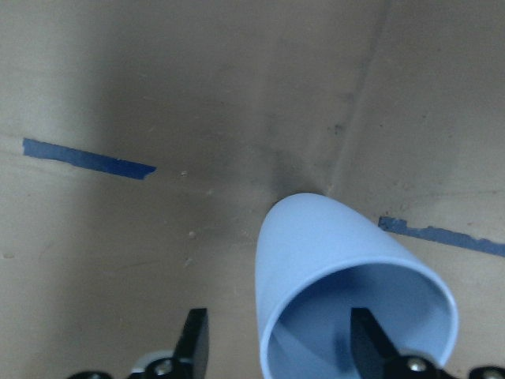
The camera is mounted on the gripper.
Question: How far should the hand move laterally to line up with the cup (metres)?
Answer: Right 0.013 m

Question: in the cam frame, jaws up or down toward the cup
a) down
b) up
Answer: b

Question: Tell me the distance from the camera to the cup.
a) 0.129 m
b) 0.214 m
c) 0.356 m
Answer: a

